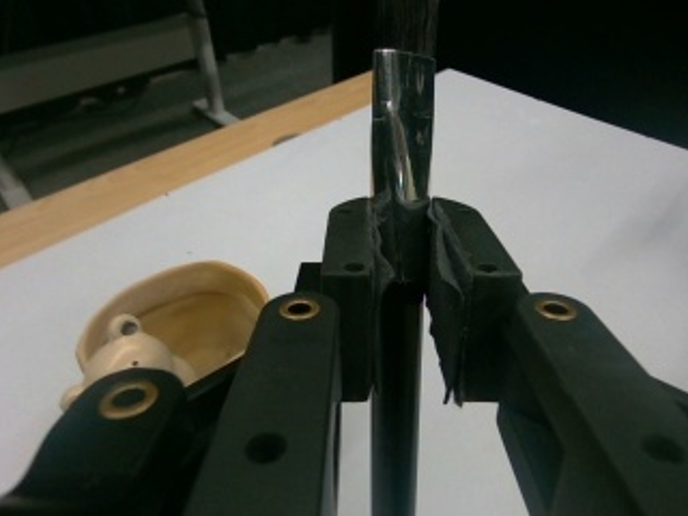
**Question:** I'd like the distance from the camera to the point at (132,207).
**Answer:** about 403 mm

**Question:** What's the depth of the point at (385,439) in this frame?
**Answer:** about 101 mm

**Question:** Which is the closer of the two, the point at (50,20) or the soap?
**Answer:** soap not found

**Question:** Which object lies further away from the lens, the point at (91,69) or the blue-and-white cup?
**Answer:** not in this picture

